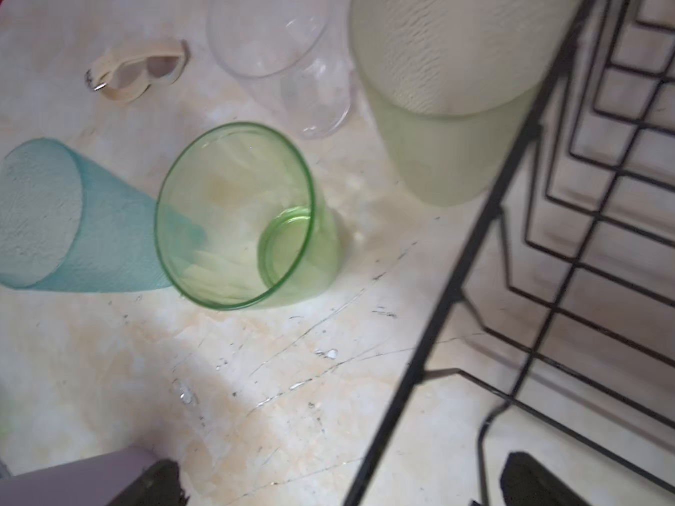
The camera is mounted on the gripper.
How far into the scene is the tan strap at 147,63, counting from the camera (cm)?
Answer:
approx. 27.8 cm
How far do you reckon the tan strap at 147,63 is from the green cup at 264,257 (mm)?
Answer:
approx. 187 mm
